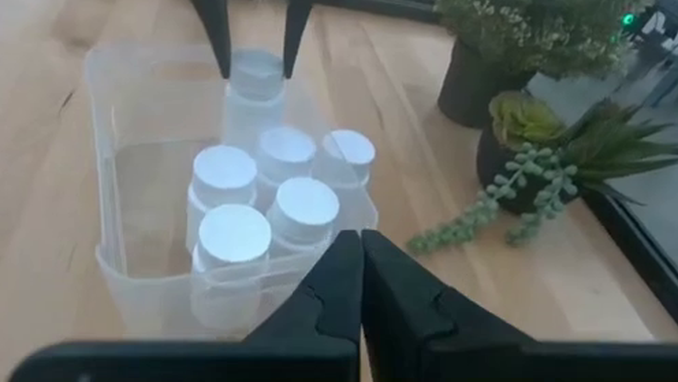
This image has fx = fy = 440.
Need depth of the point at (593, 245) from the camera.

About 402 millimeters.

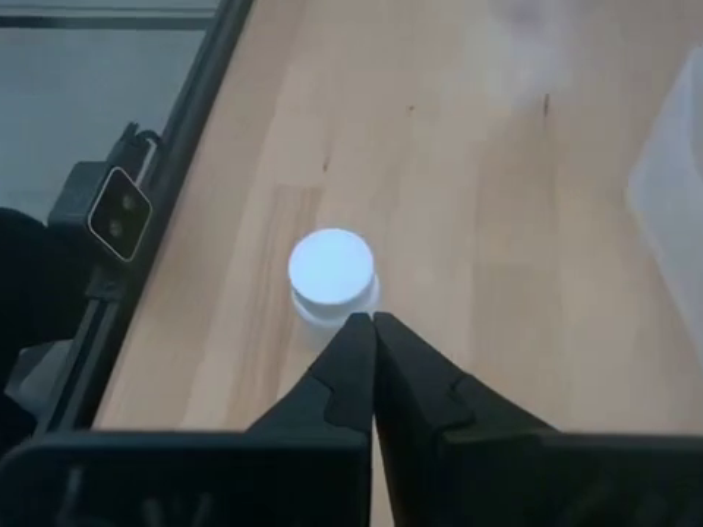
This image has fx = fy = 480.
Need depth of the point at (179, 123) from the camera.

About 331 millimeters.

